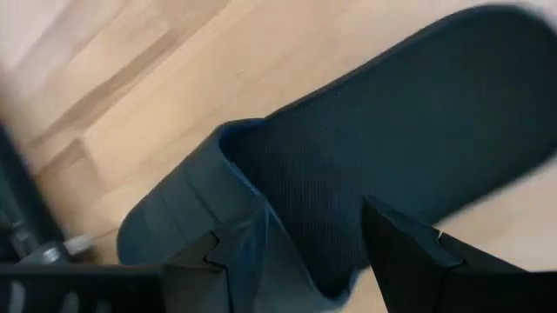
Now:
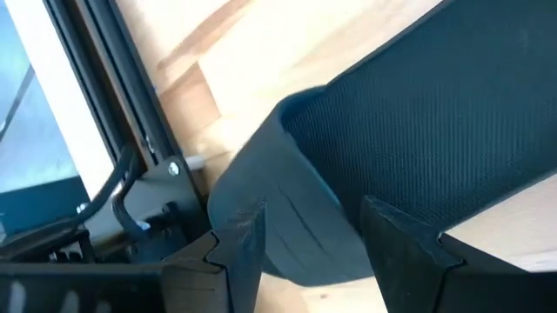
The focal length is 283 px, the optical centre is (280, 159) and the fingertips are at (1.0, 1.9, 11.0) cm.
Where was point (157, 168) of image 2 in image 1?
[30, 257]
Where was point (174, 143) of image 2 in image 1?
[53, 226]
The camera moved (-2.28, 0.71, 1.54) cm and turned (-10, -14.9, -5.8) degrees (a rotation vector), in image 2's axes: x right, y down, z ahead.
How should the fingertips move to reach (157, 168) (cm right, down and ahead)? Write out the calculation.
In image 1: (30, 257)
Lens distortion: small, but the point shifts too little to triangulate reliably
Estimated depth ≈ 21.7 cm
Right of the camera = (x - centre x) × depth / focal length = (157 - 280) × 21.7 / 283 = -9.4 cm
Down from the camera = (y - centre y) × depth / focal length = (168 - 159) × 21.7 / 283 = 0.7 cm
From the fingertips = (right, down, depth) - fingertips = (-9.4, 0.7, 21.7) - (1.0, 1.9, 11.0) = (-10.4, -1.2, 10.7) cm
If I closed now, would that point be between the fingertips? no
